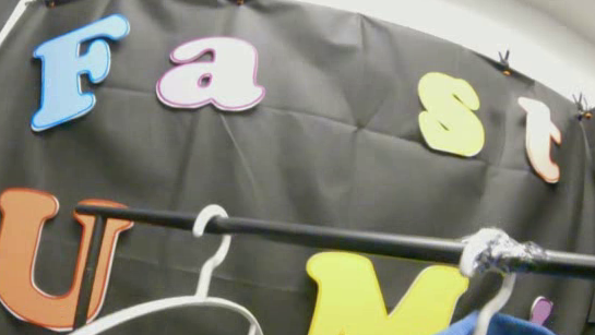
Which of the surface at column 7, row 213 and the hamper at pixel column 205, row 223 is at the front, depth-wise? I can't tell, because I don't see any hamper.
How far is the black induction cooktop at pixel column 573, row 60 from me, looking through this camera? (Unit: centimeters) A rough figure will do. I'd need a view that shows the black induction cooktop, and this one doesn't.
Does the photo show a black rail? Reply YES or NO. YES
